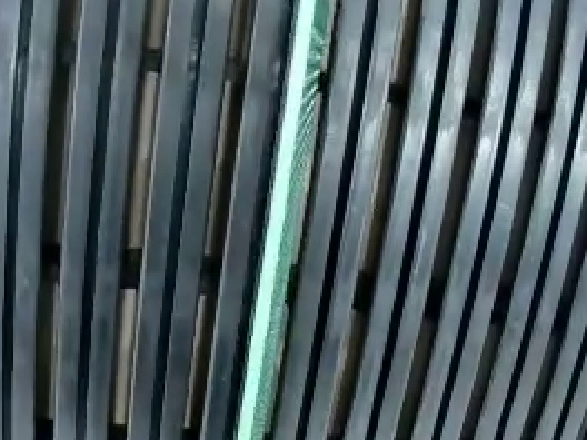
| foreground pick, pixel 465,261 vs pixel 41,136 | pixel 41,136 |
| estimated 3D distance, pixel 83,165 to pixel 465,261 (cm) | 8 |
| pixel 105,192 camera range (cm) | 15 |
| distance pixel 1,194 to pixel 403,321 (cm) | 8 |
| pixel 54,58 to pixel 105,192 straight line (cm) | 3 |
